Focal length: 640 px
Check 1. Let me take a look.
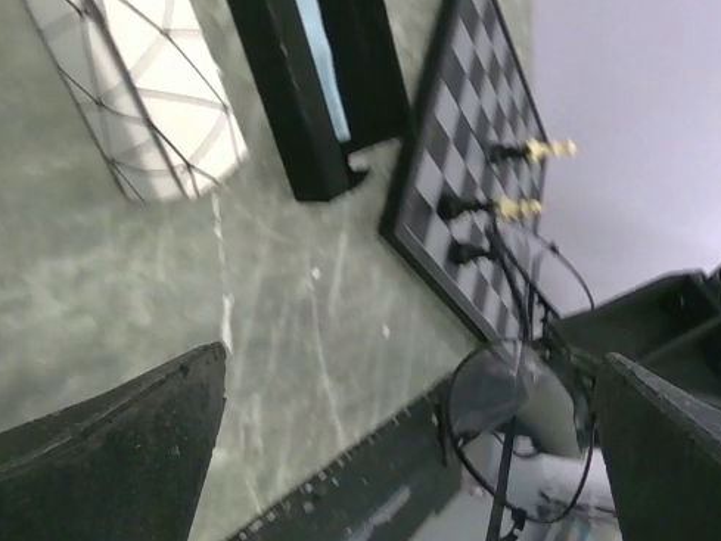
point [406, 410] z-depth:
54 centimeters
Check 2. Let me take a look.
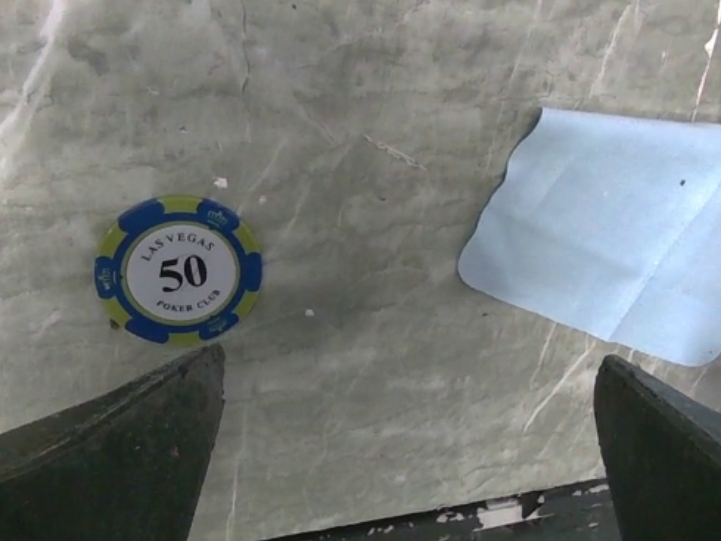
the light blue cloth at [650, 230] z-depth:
21 centimeters
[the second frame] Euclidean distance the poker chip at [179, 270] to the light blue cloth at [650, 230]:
15 centimeters
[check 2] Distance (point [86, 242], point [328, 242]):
6 centimeters
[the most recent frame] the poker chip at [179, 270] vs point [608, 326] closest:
The poker chip at [179, 270]
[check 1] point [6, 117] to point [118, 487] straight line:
20 centimeters
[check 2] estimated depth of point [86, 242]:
16 centimeters
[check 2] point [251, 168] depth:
17 centimeters
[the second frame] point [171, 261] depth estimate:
17 centimeters
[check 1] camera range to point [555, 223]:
88 centimeters
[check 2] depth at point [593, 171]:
20 centimeters
